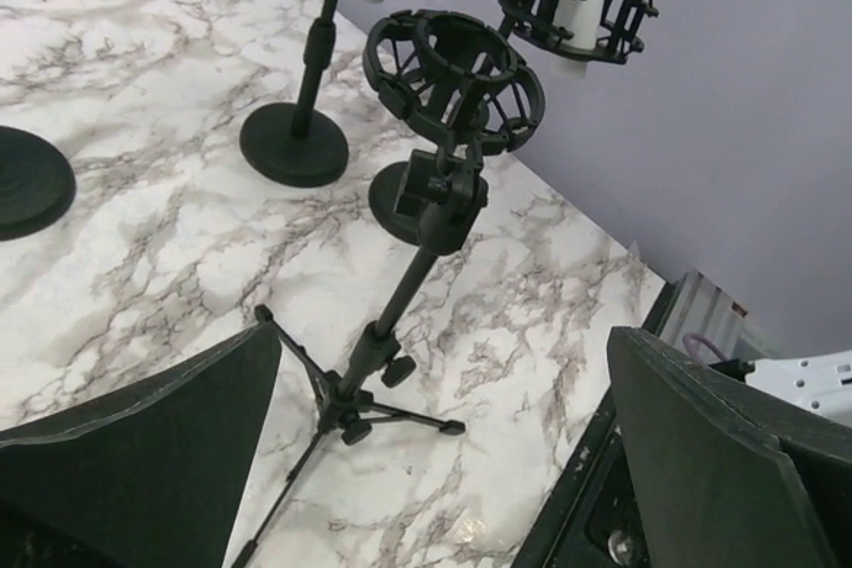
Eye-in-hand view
* **depth at the shock mount at <452, 72> (metres):** 0.260
